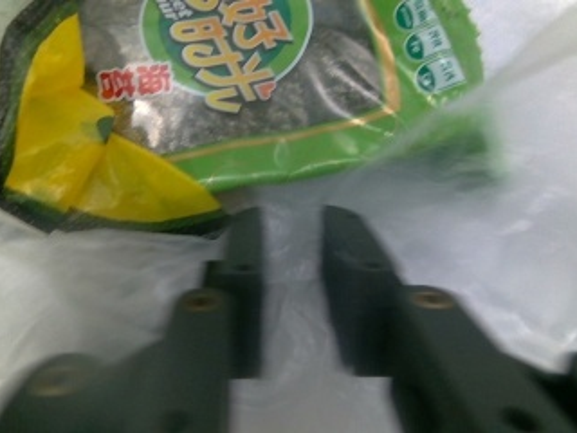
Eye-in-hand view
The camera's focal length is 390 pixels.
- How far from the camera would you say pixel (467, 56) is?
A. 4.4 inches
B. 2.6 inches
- A. 4.4 inches
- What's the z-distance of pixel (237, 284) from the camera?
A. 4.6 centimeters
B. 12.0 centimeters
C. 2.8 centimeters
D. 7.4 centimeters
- D. 7.4 centimeters
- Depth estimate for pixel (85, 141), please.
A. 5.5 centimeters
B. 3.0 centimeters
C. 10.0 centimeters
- C. 10.0 centimeters
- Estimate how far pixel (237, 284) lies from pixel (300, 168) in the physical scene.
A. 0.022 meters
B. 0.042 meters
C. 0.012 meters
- B. 0.042 meters
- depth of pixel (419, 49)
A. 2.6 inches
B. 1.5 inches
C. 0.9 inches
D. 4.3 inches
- D. 4.3 inches
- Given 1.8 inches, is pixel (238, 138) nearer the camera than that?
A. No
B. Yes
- A. No
